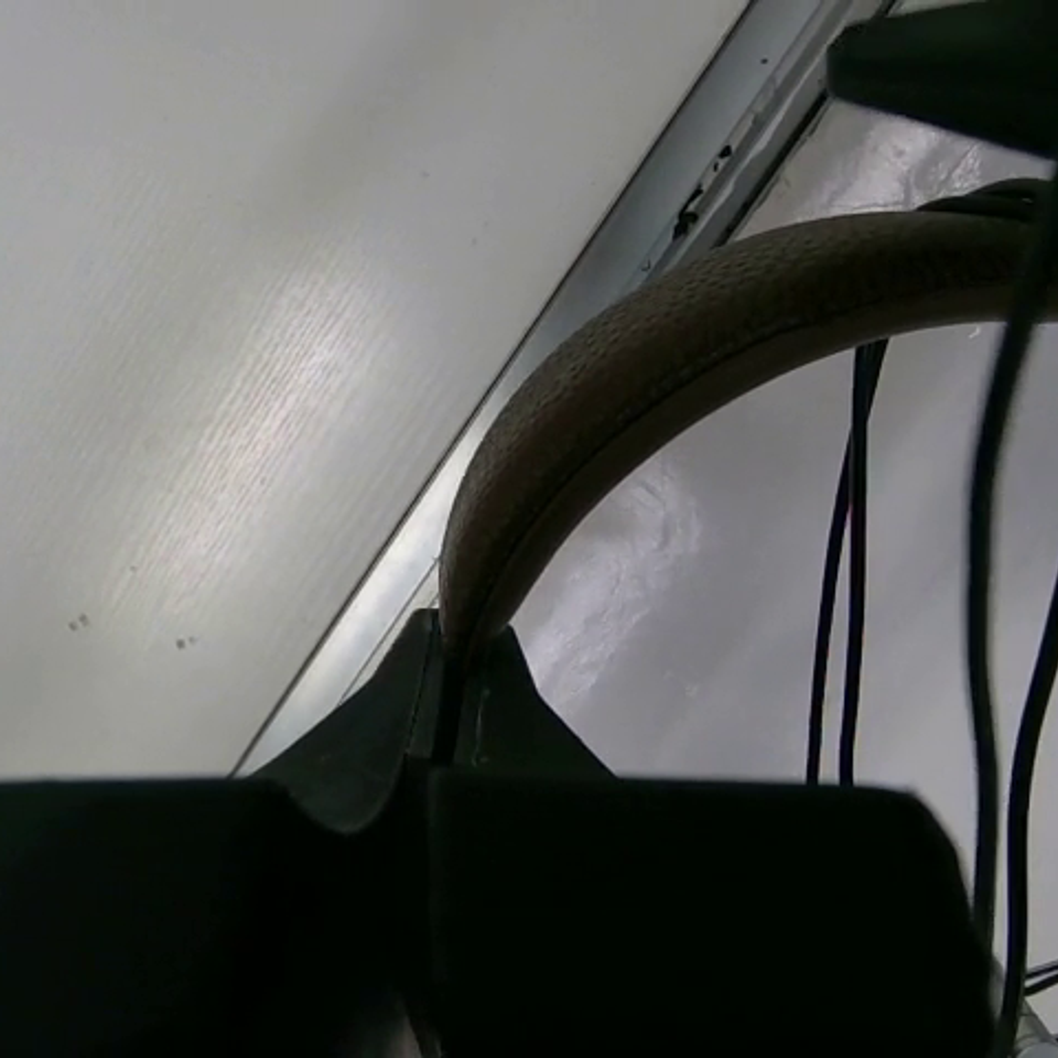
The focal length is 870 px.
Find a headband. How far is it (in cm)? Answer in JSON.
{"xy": [721, 307], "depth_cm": 10.2}
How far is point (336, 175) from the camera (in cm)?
30.5
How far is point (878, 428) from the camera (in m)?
0.333
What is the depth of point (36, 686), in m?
0.348
